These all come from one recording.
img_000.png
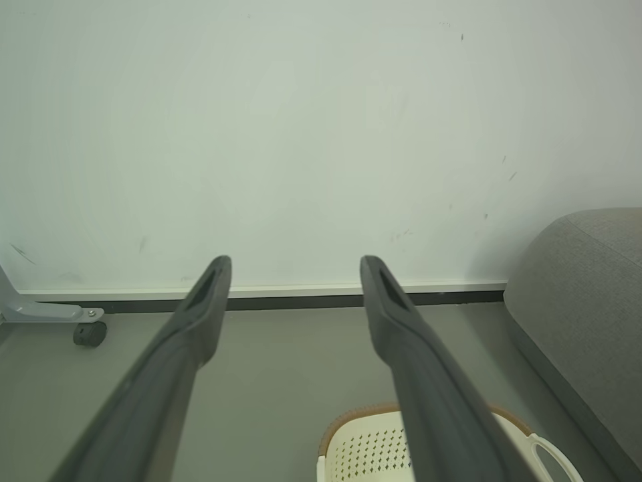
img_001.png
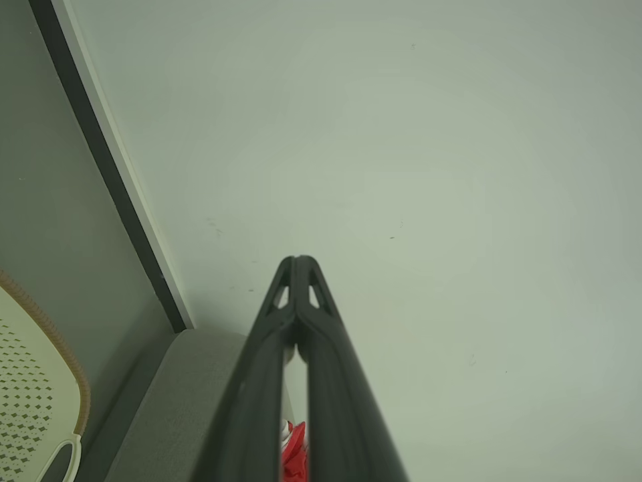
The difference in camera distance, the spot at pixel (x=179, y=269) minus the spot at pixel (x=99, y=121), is 182 mm.
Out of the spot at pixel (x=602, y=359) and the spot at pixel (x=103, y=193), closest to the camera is the spot at pixel (x=103, y=193).
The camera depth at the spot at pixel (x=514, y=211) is 660 mm.
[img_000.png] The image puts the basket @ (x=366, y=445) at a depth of 473 mm.
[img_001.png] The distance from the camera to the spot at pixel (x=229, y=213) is 659 mm.
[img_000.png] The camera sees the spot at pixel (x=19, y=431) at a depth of 473 mm.
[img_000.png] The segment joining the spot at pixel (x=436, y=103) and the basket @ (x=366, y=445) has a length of 588 mm.
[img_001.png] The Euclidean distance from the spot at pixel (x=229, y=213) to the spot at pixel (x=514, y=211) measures 568 mm.
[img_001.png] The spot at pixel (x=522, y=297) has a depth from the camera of 742 mm.
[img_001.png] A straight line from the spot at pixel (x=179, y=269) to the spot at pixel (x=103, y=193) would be 227 mm long.
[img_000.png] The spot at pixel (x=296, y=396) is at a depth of 597 mm.
